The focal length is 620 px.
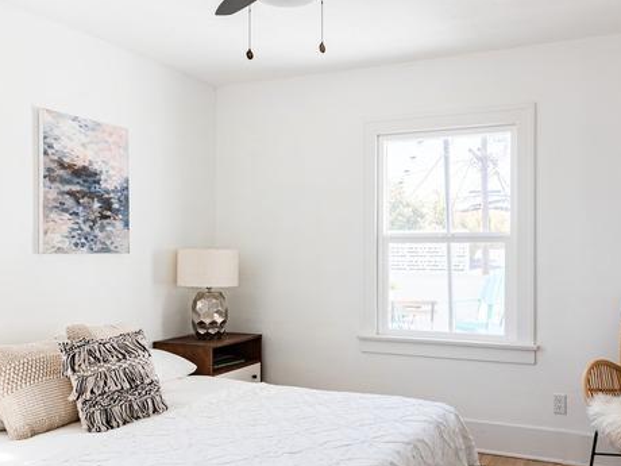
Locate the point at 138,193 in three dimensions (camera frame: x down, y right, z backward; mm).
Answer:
(-248, -1102, -4103)

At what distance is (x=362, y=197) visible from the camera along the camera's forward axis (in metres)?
4.28

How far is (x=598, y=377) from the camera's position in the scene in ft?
10.4

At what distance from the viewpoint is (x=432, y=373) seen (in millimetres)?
4008

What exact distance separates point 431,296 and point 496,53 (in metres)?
1.61

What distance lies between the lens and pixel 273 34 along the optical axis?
3665mm

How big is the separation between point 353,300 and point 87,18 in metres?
2.35

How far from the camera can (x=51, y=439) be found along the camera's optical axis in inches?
99.9

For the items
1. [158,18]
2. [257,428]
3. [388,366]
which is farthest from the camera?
[388,366]

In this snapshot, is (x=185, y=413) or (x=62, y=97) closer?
(x=185, y=413)

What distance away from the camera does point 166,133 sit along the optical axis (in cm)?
438

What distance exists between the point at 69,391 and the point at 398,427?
1455 mm

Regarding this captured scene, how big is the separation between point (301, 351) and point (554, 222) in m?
1.97

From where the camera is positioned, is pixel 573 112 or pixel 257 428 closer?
pixel 257 428

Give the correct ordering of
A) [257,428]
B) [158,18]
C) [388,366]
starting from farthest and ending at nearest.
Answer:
[388,366], [158,18], [257,428]

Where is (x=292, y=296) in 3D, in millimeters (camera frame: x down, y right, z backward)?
(466, -127, -4514)

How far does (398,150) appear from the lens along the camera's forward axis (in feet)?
13.9

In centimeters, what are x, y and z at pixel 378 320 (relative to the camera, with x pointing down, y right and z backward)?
(61, 47, -421)

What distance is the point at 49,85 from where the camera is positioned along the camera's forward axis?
3.55 m

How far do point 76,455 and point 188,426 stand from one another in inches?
19.5

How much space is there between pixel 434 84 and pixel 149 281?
2.29m

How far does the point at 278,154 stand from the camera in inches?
182
